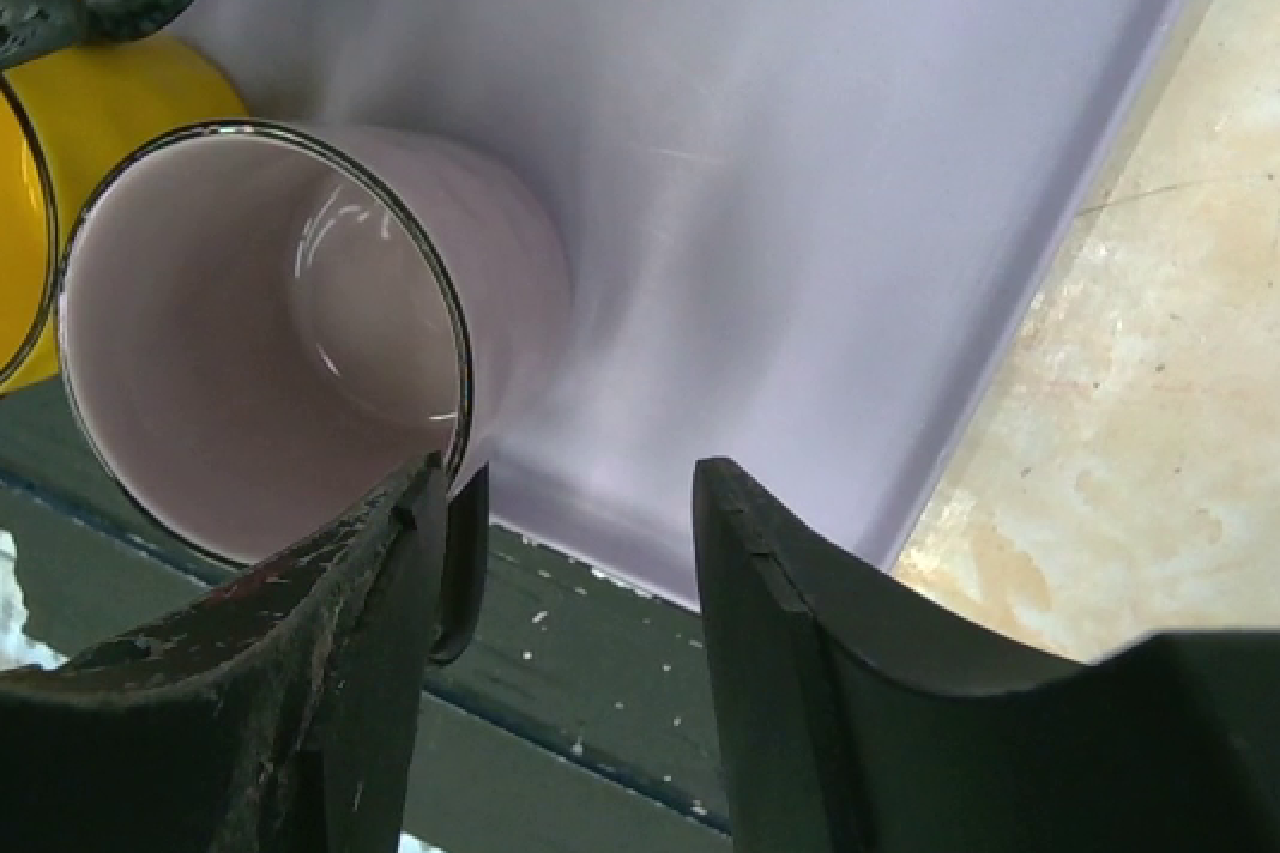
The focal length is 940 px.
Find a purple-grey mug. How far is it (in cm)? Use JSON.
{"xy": [298, 307], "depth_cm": 25.4}
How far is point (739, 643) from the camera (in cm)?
11.2
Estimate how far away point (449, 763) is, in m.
0.289
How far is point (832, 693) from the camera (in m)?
0.073
